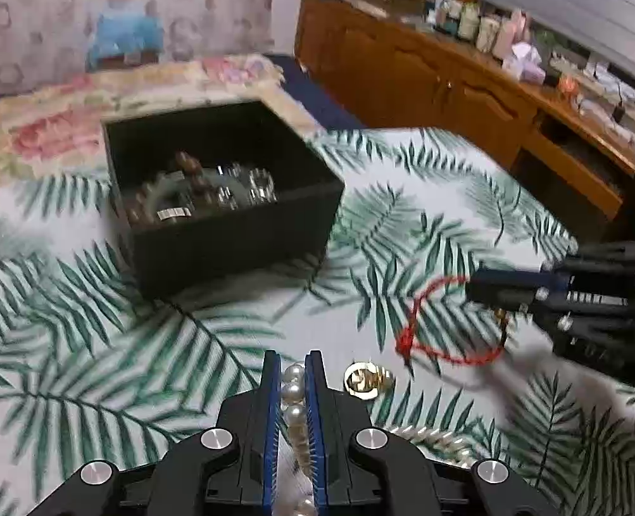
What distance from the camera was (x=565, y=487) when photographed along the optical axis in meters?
0.174

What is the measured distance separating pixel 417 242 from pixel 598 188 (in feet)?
3.366

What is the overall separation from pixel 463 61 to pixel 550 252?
1197 millimetres

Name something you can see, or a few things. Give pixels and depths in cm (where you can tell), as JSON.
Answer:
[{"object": "white pearl necklace", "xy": [297, 421]}, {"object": "wooden dresser", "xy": [452, 81], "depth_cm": 130.8}, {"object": "black box", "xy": [225, 189], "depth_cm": 25.8}]

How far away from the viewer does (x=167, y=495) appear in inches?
2.31

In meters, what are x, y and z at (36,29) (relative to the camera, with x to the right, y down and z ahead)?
(-1.314, -1.112, 1.255)

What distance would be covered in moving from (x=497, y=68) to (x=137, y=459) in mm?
1511

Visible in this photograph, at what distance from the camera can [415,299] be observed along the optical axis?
10.10 inches

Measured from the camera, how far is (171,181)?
0.250 m

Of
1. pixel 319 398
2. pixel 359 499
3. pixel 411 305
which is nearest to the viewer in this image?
pixel 359 499

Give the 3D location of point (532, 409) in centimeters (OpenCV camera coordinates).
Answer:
(14.0, 9.6, 21.1)

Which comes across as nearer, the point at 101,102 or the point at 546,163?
the point at 101,102

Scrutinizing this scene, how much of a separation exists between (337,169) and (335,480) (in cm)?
30.4

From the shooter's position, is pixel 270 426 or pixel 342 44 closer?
pixel 270 426

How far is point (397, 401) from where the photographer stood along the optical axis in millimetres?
202

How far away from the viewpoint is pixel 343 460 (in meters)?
0.077

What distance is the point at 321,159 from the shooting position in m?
0.244

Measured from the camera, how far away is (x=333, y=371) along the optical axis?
0.682 feet
